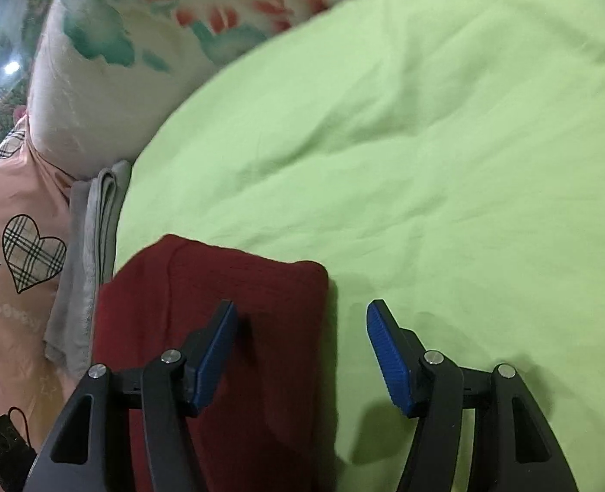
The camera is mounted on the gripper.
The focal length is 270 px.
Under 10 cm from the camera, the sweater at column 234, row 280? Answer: no
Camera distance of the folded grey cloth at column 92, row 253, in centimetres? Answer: around 40.1 cm
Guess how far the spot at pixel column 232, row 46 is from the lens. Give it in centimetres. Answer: around 28.2 cm
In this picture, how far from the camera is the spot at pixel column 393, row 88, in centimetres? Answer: around 15.8 cm
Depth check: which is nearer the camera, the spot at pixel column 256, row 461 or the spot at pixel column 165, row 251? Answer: the spot at pixel column 256, row 461
